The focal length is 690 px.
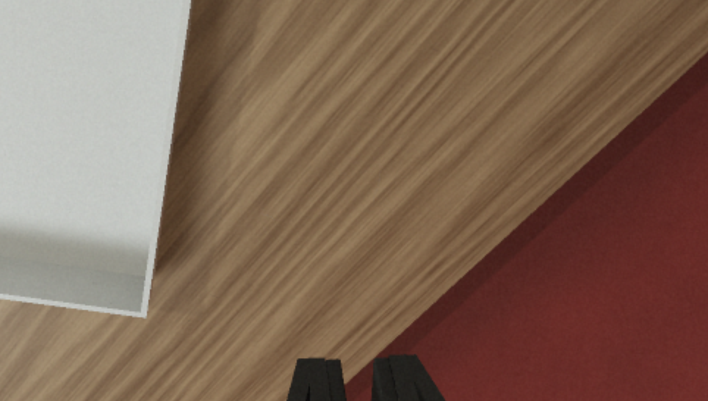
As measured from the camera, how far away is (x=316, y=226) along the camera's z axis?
1.560 feet

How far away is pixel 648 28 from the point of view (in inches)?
17.17

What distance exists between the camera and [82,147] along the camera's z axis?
421mm

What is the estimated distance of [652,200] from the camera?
0.476 metres

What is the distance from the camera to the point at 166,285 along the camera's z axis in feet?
1.588

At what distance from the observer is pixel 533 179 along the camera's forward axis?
479 mm

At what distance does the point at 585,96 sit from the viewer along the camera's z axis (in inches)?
17.83

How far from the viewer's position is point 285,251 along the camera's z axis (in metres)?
0.482

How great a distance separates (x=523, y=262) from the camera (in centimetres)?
54.0
